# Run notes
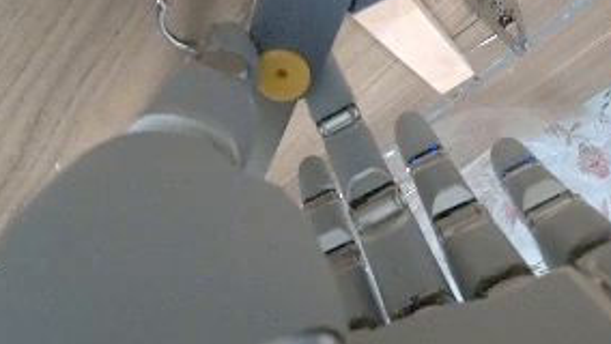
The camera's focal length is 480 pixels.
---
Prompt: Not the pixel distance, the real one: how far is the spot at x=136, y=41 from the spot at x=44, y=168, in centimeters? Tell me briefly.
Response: About 10.1 cm.

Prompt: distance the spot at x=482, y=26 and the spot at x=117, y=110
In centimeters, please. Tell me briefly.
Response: Around 23.9 cm, point to point.

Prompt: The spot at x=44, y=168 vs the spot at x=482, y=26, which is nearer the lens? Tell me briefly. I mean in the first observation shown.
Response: Looks like the spot at x=44, y=168.

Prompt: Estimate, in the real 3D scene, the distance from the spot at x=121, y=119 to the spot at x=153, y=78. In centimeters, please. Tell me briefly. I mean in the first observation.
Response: I get 3.4 cm.

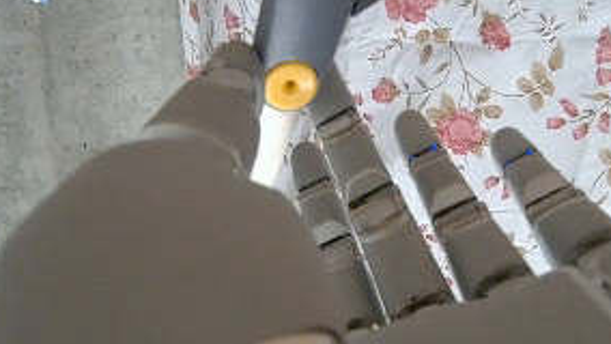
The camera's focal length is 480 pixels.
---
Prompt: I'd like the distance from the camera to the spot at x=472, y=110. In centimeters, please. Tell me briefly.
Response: Estimated at 59.8 cm.

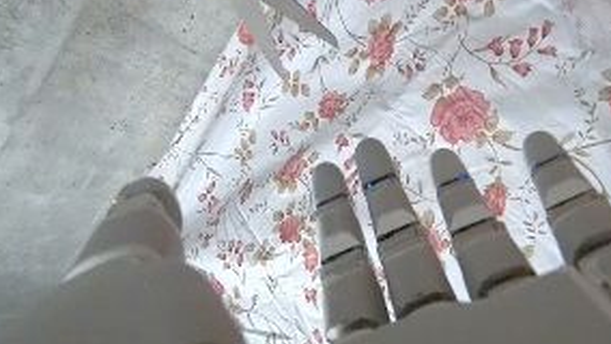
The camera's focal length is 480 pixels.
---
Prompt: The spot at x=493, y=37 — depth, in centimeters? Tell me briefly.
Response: Maybe 67.1 cm.

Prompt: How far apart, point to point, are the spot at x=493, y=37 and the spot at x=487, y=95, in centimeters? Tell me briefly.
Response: About 8.1 cm.

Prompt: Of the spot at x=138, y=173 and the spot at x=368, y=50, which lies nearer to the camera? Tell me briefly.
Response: I'd say the spot at x=368, y=50.

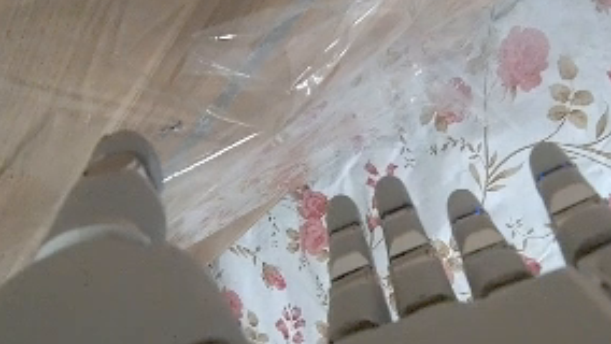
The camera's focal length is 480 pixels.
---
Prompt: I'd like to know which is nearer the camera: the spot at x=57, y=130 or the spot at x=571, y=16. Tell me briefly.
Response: The spot at x=57, y=130, I think.

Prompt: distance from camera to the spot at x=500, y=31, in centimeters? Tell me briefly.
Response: 51.9 cm from the camera.

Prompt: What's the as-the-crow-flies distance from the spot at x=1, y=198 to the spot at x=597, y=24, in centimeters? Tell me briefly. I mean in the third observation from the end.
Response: 93.3 cm or so.

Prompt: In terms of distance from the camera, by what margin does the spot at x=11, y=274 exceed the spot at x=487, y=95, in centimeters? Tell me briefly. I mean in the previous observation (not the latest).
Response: About 64.8 cm further away.

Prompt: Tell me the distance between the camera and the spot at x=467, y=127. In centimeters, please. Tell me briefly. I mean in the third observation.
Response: About 66.3 cm.

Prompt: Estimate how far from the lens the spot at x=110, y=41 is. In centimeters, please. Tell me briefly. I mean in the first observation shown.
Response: Estimated at 22.4 cm.

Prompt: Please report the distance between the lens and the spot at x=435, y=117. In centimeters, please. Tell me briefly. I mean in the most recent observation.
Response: It's about 57.5 cm away.

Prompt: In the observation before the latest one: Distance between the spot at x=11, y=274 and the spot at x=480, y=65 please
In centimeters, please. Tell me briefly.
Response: Somewhere around 123.7 cm.

